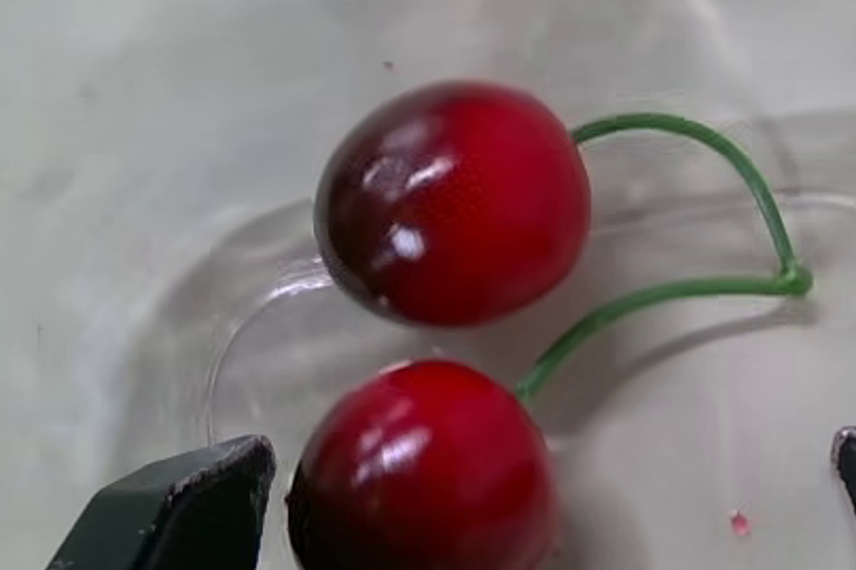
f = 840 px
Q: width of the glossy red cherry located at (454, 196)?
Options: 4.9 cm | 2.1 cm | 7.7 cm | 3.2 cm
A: 3.2 cm
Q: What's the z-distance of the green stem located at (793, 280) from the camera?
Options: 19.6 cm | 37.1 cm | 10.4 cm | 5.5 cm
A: 10.4 cm
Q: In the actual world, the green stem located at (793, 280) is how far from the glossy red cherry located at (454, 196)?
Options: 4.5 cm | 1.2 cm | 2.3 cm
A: 4.5 cm
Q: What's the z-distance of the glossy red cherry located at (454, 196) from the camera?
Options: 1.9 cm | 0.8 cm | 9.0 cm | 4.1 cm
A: 9.0 cm
